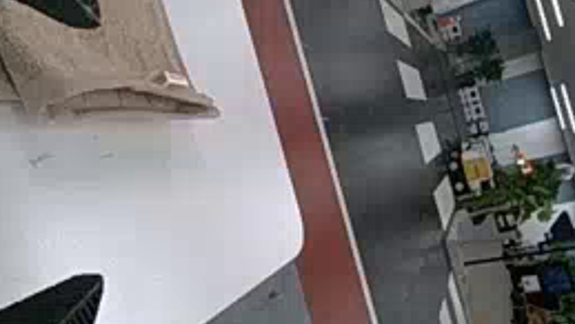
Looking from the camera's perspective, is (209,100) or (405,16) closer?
(209,100)

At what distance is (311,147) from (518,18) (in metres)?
11.427

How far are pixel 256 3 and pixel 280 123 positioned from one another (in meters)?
0.719

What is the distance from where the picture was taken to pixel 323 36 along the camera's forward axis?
3760mm

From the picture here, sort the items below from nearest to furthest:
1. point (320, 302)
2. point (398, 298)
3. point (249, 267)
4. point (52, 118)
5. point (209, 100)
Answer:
point (52, 118)
point (209, 100)
point (249, 267)
point (320, 302)
point (398, 298)

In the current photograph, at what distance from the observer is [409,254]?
14.783 feet

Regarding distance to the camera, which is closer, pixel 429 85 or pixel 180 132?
pixel 180 132

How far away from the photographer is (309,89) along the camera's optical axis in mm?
3161

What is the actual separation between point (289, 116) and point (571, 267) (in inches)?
476.83

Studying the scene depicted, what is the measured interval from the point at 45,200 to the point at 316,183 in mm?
2608

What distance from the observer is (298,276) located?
2333 millimetres

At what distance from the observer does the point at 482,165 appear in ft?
27.705

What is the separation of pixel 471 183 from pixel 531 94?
5.576 m

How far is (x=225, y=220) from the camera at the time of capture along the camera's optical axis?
0.430m

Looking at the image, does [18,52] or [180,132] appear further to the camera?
[180,132]

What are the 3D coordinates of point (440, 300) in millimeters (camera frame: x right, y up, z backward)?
(1683, -1523, -5302)

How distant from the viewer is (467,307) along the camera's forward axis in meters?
6.473

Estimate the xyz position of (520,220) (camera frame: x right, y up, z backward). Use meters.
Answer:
(4.076, -1.028, -8.376)

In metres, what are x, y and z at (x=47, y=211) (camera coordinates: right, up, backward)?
(-0.136, -0.028, -0.274)

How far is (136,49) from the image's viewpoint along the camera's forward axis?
34.9 centimetres

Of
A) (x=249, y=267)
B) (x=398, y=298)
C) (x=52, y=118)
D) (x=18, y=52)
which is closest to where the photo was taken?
(x=18, y=52)

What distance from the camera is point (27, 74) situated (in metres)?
0.239

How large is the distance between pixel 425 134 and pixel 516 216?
2.615 m
